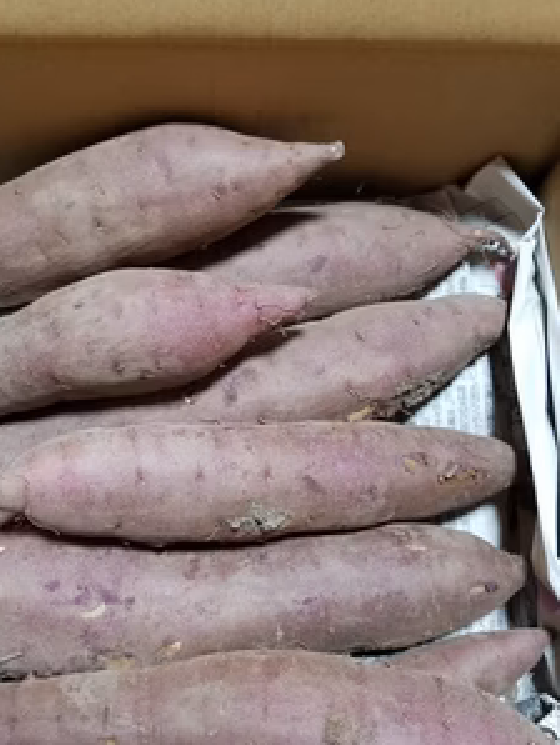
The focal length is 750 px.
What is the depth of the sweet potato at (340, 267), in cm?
32.0
